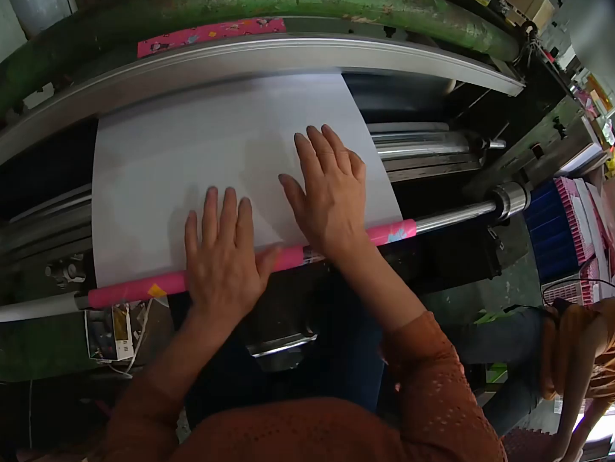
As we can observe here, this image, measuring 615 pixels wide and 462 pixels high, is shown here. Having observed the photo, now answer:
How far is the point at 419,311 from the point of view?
0.30m

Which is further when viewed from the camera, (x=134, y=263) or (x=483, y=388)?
(x=483, y=388)

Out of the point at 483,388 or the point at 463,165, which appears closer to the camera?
the point at 463,165

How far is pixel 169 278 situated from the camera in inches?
11.55

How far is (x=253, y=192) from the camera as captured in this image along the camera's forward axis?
352 mm

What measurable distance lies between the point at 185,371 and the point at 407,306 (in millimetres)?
282

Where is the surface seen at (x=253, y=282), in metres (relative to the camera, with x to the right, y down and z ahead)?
(-0.059, 0.057, 0.279)

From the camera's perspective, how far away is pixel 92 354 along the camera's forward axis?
23.85 inches

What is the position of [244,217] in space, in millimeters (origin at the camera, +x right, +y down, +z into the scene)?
(-71, -16, 292)

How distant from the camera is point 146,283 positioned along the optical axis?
283mm

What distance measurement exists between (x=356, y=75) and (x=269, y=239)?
44.0 cm

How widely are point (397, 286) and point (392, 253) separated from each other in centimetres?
62.1

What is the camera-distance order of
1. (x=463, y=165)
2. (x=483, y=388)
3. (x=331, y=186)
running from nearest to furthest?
(x=331, y=186) < (x=463, y=165) < (x=483, y=388)

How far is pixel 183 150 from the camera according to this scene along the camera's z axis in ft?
1.11

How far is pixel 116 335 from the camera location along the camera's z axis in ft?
2.20

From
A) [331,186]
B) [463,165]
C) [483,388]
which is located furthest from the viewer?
[483,388]

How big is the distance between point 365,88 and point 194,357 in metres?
0.60

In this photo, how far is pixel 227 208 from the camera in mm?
292

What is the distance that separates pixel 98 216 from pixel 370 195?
0.42 m

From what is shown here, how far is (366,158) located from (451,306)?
1.21 meters

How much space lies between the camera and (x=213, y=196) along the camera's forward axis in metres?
0.29

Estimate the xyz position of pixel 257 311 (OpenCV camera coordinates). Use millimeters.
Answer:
(-171, 282, 873)

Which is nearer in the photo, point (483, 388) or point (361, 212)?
point (361, 212)
